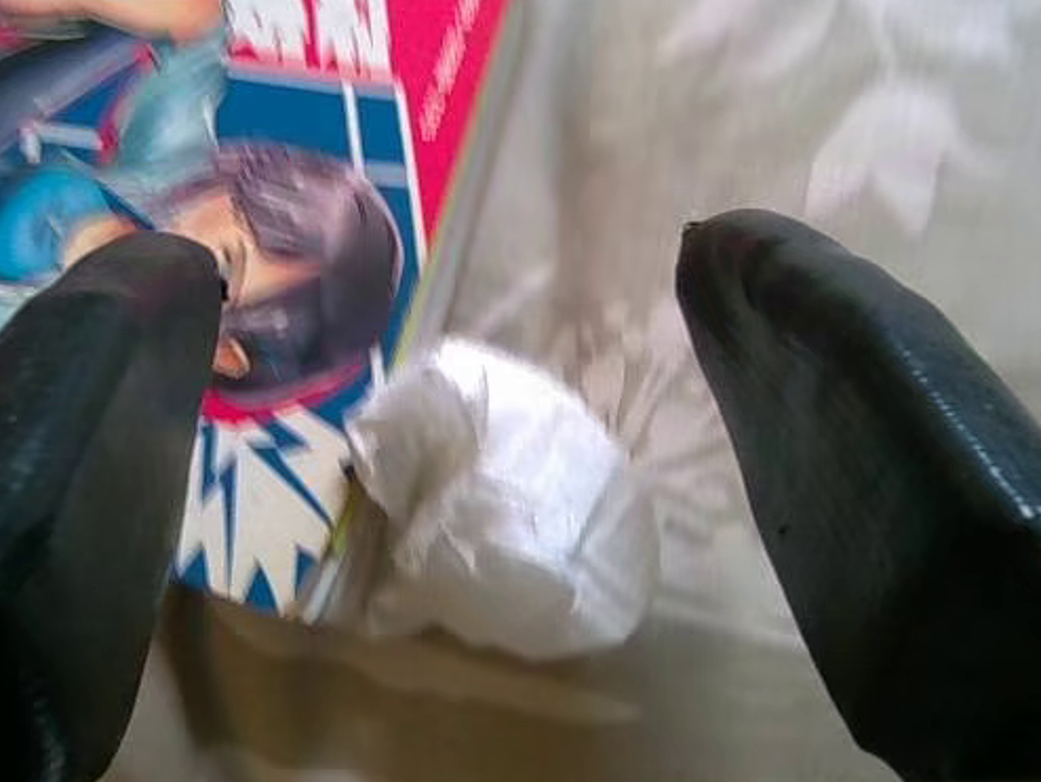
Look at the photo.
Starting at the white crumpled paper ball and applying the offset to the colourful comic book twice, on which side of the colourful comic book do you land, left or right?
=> Left.
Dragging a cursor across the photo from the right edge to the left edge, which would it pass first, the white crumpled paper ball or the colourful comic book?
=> The white crumpled paper ball.
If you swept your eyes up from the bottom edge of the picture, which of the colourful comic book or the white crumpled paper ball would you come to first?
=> The white crumpled paper ball.
